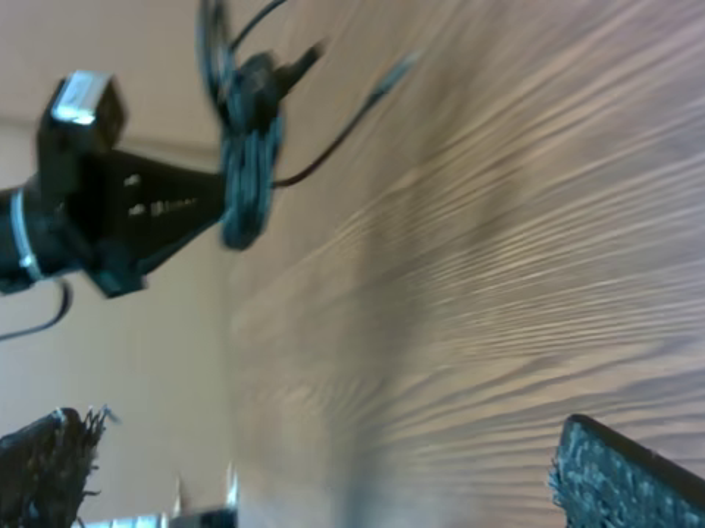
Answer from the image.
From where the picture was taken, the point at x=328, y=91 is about 0.56 metres away.
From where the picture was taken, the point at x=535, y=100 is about 0.28 metres away.
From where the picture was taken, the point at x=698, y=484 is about 0.07 metres away.
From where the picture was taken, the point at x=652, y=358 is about 0.22 metres away.
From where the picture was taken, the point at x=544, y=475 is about 0.27 metres away.
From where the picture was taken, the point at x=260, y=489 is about 0.76 metres away.
